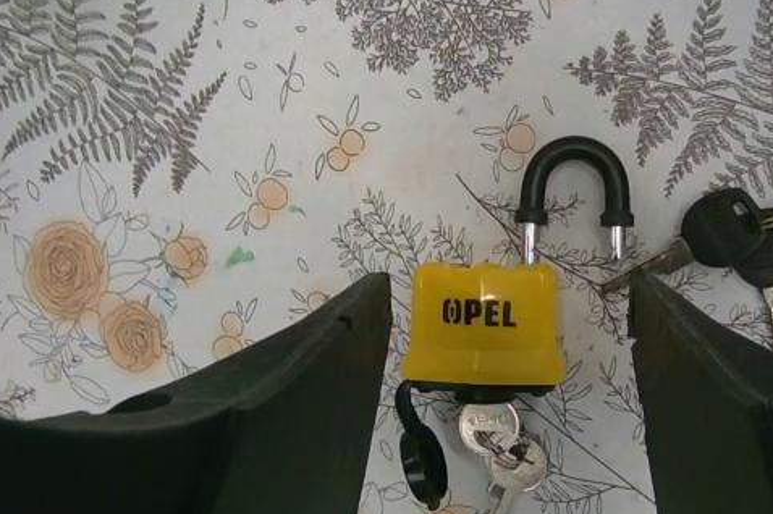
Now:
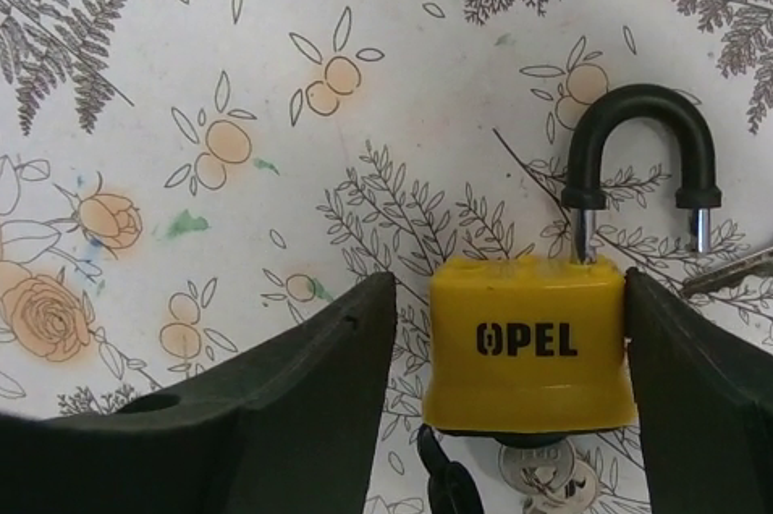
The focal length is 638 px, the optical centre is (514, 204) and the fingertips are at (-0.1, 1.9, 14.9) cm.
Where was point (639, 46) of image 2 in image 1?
[555, 109]
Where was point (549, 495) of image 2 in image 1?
[500, 456]
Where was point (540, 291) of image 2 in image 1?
[490, 276]
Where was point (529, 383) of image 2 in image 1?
[480, 346]
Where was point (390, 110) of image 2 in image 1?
[384, 165]
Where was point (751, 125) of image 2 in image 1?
[639, 160]
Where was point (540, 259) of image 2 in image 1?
[492, 266]
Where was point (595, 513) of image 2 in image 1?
[547, 492]
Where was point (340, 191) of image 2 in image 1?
[348, 226]
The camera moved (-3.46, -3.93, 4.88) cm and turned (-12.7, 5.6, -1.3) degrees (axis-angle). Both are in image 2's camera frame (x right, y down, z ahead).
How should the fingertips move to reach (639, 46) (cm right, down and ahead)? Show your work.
Match in image 1: (555, 109)
Lens distortion: small
Corrected for the turn = (555, 109) rotated by (12.7, -5.6, 1.3) degrees = (497, -43)
Shift in x = 497 - 639 = -142 px
Pixels from centre = 497 - 514 = -17 px
Depth = (focal length × move right - pixels from centre × move ahead) / shift = (638 × (-3.46) - (-17) × 4.88) / (-142) = (-2207.48 - (-82.96)) / (-142) = -2124.52 / (-142) = 15.0 cm
Right of the camera = (x - centre x) × depth / focal length = (639 - 514) × 15.0 / 638 = 2.9 cm
Down from the camera = (y - centre y) × depth / focal length = (46 - 204) × 15.0 / 638 = -3.7 cm
From the fingertips = (right, down, depth) - fingertips = (2.9, -3.7, 15.0) - (-0.1, 1.9, 14.9) = (3.0, -5.6, 0.1) cm
Between the fingers? no
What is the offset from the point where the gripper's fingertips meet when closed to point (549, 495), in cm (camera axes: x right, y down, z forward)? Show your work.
Match in image 1: (500, 456)
Lens distortion: small
Corrected for the turn = (500, 456) rotated by (12.7, -5.6, 1.3) degrees = (436, 303)
Shift in y = 303 - 495 = -192 px
Pixels from centre = 303 - 204 = 99 px
Depth = (focal length × move down - pixels from centre × move ahead) / shift = (638 × (-3.93) - 99 × 4.88) / (-192) = (-2507.34 - 483.12) / (-192) = -2990.46 / (-192) = 15.6 cm
Right of the camera = (x - centre x) × depth / focal length = (549 - 514) × 15.6 / 638 = 0.9 cm
Down from the camera = (y - centre y) × depth / focal length = (495 - 204) × 15.6 / 638 = 7.1 cm
From the fingertips = (right, down, depth) - fingertips = (0.9, 7.1, 15.6) - (-0.1, 1.9, 14.9) = (1.0, 5.2, 0.7) cm
Between the fingers? no
